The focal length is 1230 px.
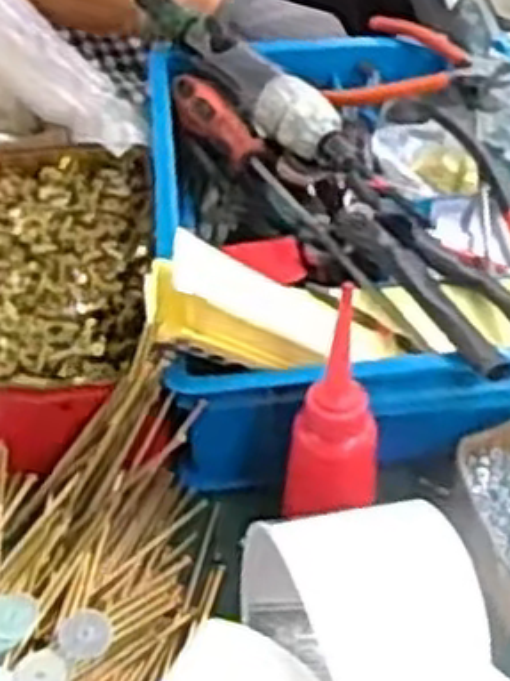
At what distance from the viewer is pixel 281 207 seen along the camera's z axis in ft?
2.602

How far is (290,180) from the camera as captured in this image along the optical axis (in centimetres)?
82.5

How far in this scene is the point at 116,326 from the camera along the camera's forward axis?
75.5 cm

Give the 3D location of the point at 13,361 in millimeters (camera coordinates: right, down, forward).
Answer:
(-139, 12, 718)

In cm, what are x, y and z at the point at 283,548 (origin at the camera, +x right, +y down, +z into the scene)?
(1.3, 9.4, 55.5)

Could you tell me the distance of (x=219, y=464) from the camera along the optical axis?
70.6 cm

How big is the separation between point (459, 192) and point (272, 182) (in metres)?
0.138

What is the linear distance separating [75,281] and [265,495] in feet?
0.631

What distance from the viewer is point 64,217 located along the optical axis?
0.822 meters

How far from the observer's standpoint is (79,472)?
2.159ft

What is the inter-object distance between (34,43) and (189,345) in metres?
0.310

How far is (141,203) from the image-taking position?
2.693 feet

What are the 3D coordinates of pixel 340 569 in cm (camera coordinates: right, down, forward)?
(3.9, 10.3, 55.3)

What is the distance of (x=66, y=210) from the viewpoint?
82.5cm

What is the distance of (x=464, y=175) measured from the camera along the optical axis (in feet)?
2.771

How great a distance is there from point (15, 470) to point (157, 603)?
10.5cm

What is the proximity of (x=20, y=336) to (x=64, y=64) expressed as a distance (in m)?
0.218
